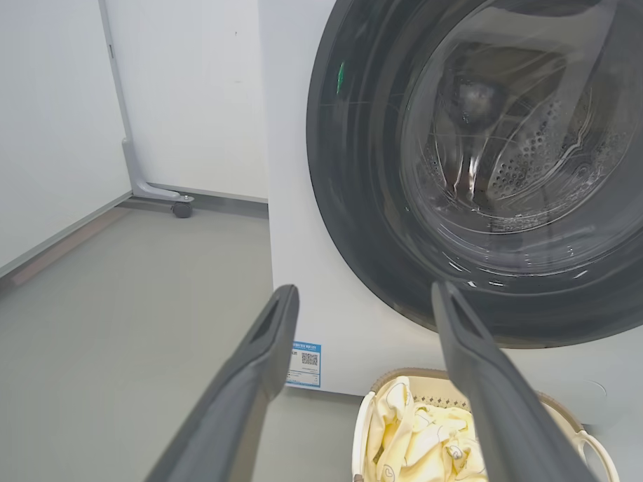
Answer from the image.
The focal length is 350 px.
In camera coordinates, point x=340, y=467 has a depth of 46.1 centimeters.
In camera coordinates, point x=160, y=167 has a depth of 98.7 centimeters.
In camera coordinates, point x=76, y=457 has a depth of 49.1 centimeters.
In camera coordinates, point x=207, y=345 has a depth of 65.0 centimeters.
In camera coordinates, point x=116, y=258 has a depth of 85.2 centimeters.
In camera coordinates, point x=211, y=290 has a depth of 77.2 centimeters.
